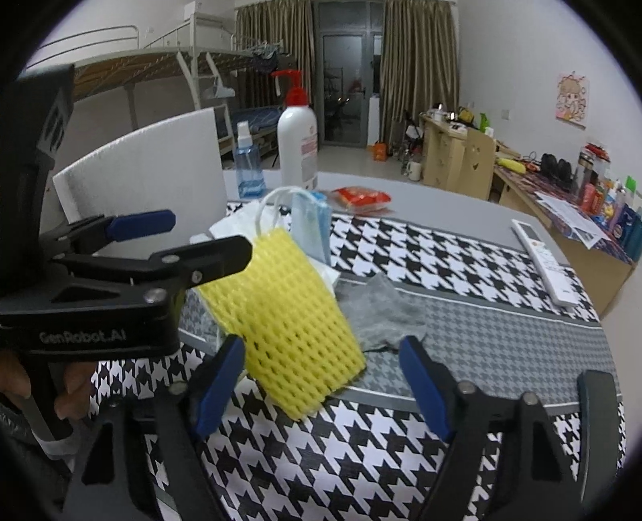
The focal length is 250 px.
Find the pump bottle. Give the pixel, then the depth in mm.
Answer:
(298, 146), 284 mm

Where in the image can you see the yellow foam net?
(289,317)

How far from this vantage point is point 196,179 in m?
0.233

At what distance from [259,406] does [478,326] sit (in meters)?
0.196

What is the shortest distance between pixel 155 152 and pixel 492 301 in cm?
36.4

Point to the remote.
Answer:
(544, 263)

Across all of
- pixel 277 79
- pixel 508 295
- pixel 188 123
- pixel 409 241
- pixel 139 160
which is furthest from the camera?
pixel 277 79

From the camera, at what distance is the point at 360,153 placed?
3306 mm

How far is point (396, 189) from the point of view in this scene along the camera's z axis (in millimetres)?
404

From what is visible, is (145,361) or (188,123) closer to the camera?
(145,361)

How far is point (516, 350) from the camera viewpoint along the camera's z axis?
0.164 m

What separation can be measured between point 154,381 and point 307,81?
13.049ft

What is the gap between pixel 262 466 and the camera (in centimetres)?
11.3

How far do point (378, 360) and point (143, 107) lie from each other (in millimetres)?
3109

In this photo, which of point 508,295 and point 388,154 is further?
point 388,154

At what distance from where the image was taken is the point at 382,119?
2988 mm

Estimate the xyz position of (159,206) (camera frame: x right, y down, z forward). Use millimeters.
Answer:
(-161, -66, 199)

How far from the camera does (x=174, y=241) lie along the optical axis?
23.2 cm

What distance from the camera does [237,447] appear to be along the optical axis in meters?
0.122

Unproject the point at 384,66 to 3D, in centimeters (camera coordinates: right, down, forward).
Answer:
(87.4, -288.7, 244.7)
